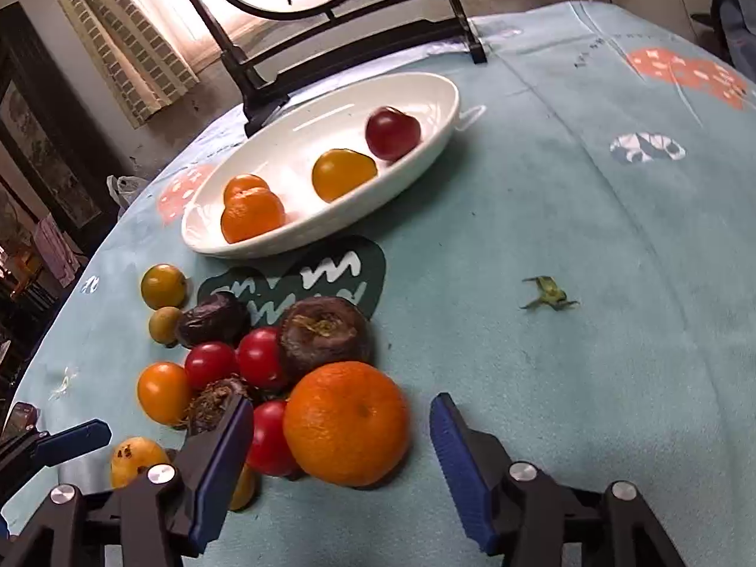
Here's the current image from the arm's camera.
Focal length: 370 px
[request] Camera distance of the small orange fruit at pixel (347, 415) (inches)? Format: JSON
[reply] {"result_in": 4.4}
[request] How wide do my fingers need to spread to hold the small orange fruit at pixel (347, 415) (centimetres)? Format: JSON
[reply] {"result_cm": 4.3}
